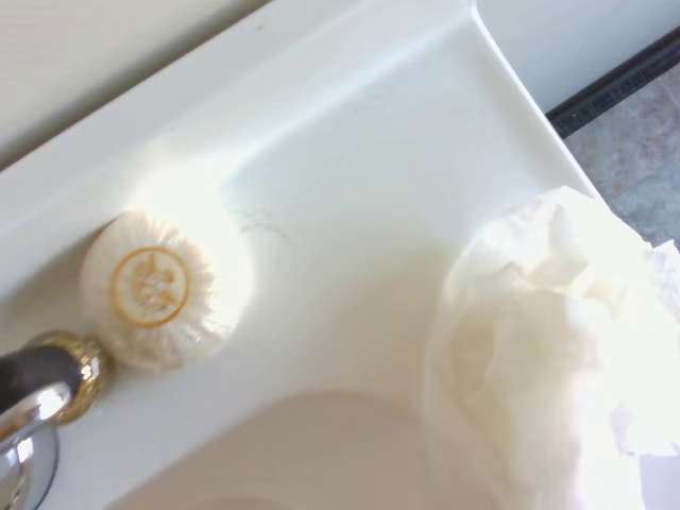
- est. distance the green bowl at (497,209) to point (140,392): not in this picture
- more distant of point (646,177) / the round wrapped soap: point (646,177)
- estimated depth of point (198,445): 9.7 in
